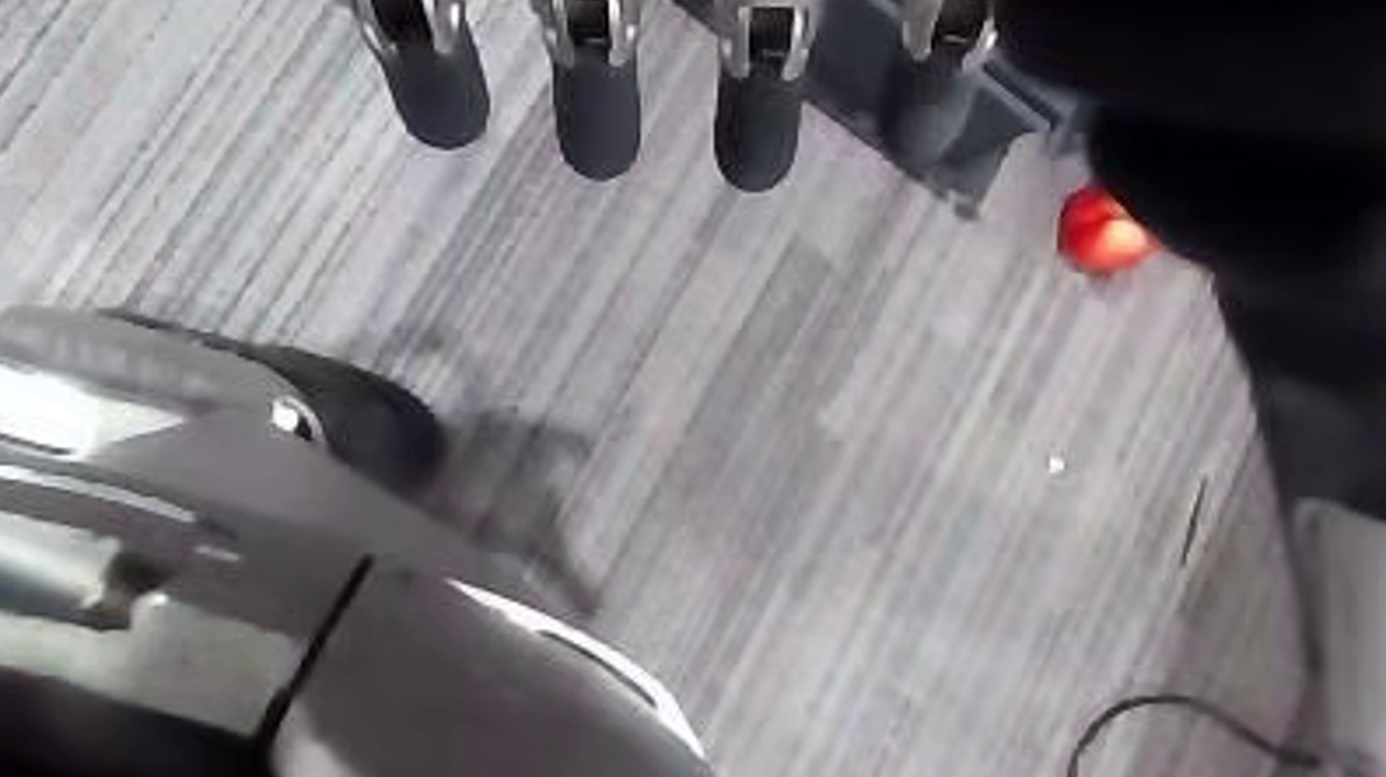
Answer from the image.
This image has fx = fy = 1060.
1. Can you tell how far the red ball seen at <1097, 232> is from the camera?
Approx. 658 millimetres
